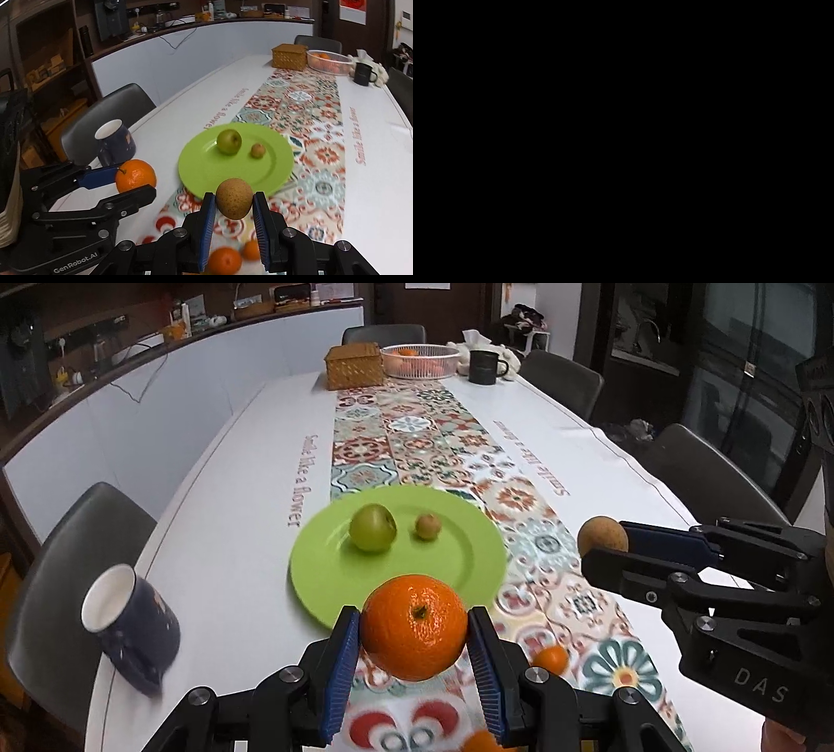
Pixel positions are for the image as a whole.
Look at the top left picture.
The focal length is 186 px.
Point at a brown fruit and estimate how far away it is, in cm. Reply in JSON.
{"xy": [234, 198], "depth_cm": 10.8}
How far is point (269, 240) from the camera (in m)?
0.07
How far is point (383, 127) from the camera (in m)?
0.42
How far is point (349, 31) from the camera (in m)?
1.53
